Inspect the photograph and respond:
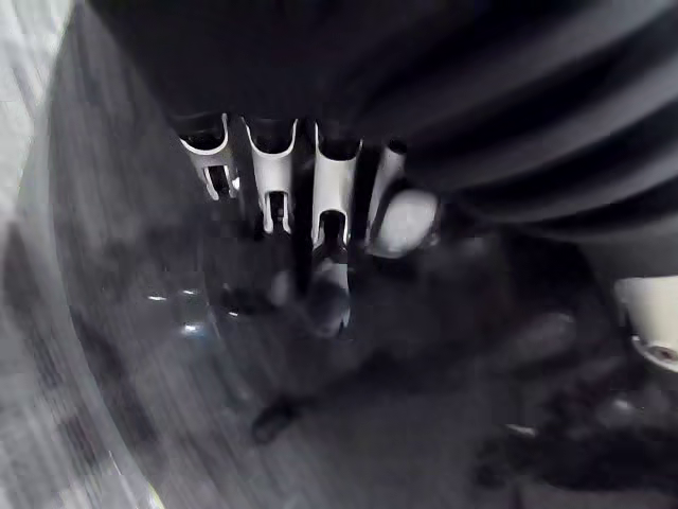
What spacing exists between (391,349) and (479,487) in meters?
0.06

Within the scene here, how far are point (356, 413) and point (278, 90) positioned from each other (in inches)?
7.33

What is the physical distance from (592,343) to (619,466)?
0.04 m

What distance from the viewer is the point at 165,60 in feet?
0.27

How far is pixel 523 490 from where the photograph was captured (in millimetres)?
109

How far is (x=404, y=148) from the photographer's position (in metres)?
0.08

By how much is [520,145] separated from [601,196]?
0.048 feet

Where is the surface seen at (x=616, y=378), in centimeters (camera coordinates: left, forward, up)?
(-8.2, 9.7, -3.5)

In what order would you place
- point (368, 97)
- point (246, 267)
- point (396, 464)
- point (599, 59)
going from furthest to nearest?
point (396, 464) → point (246, 267) → point (368, 97) → point (599, 59)

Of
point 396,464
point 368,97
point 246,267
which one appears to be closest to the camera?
point 368,97

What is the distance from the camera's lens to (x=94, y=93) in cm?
15.3

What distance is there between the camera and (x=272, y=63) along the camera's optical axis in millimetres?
77

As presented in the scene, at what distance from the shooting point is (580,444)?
10.3cm

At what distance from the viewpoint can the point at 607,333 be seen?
0.321 feet

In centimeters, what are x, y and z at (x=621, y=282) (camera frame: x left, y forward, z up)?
(-6.4, 7.4, -0.4)

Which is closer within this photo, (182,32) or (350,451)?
(182,32)

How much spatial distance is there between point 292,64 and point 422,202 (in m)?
0.04

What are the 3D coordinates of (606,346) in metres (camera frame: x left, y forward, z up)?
(-0.080, 0.098, -0.025)

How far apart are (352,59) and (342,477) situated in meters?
0.22

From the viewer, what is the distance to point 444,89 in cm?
6.1

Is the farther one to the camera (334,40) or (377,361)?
(377,361)

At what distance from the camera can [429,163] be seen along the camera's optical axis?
0.203 ft
